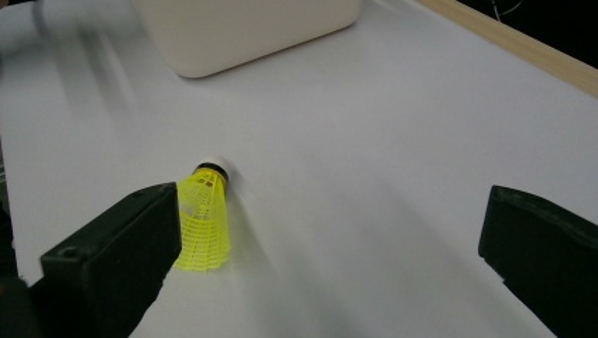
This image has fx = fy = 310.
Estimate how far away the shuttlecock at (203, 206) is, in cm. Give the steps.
Physical span ≈ 7.8 cm
Edges: (201, 271), (205, 160)
Span in the image = √((205 − 201)² + (271 − 160)²) = 111 px
Distance = focal length × physical span ÷ span in the image = 310 × 7.8 ÷ 111 = 21.8 cm
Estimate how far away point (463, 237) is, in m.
0.22
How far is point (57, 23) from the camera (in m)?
0.39
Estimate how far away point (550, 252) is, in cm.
6.7
